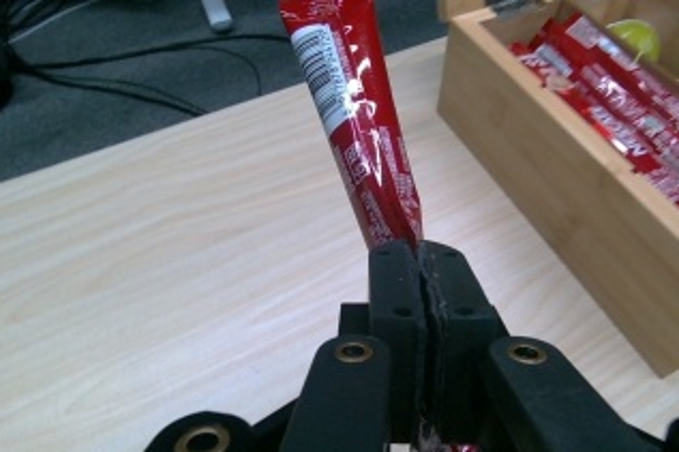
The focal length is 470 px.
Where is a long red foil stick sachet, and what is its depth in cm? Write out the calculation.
Position in the image: (360, 129)
Edges: (324, 129), (393, 106)
Apparent size = √((393 - 324)² + (129 - 106)²) = 73 px
Real size ≈ 1.9 cm
Depth = focal length × real size / apparent size = 470 × 1.9 / 73 = 12.2 cm
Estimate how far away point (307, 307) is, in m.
0.264
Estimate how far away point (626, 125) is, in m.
0.247
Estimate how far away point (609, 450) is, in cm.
5.4
